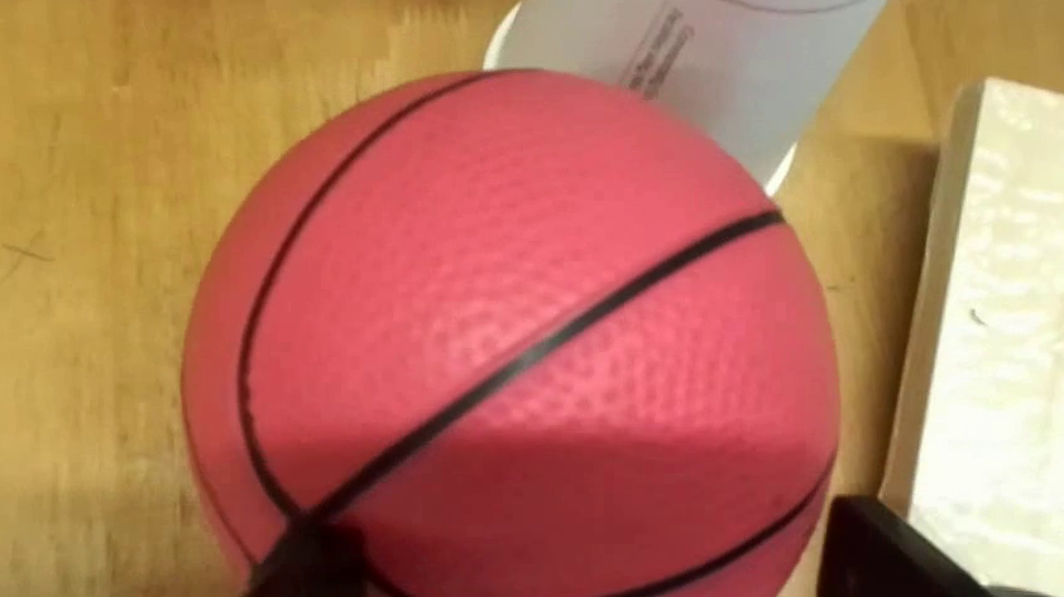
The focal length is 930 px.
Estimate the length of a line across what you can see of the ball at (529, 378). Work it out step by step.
True size ≈ 8.4 cm
Edges: (365, 539), (743, 170)
Apparent size = √((743 − 365)² + (539 − 170)²) = 528 px
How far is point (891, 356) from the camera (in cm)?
25.1
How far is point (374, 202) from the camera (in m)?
0.14
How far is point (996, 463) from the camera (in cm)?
21.4
